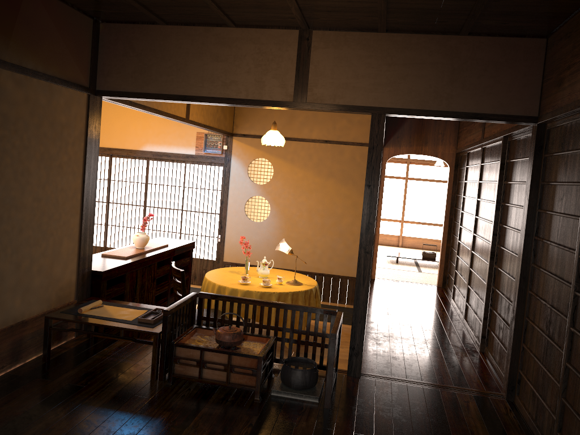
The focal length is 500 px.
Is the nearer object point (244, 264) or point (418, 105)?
point (418, 105)

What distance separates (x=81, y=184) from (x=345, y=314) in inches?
172

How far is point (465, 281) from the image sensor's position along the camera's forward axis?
18.9 ft

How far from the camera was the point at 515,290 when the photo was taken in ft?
12.0

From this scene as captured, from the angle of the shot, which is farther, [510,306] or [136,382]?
[510,306]

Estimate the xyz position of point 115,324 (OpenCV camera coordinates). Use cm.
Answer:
(-123, 86, 354)

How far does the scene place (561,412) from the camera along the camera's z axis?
8.78 ft

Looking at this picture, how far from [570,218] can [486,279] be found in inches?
71.8

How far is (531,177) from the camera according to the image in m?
3.55

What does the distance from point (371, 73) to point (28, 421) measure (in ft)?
10.3

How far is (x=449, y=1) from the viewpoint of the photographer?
9.85 feet

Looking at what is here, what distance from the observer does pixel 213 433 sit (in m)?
2.85

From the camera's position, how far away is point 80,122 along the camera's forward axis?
3975 millimetres

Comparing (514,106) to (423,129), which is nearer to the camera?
(514,106)

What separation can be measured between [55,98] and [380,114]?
2379mm

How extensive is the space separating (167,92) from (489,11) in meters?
2.41

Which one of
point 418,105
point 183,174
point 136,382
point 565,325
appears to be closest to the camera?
point 565,325

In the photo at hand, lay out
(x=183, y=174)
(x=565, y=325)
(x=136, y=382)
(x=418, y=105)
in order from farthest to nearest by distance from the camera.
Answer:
(x=183, y=174)
(x=418, y=105)
(x=136, y=382)
(x=565, y=325)

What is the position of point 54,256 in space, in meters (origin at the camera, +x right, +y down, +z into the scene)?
(-1.79, 0.41, 3.82)

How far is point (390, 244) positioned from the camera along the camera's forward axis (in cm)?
1174

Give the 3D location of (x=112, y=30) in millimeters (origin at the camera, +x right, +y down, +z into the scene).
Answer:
(-1442, -1402, 4078)

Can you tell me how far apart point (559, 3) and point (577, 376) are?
2.05 m

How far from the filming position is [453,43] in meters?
3.61
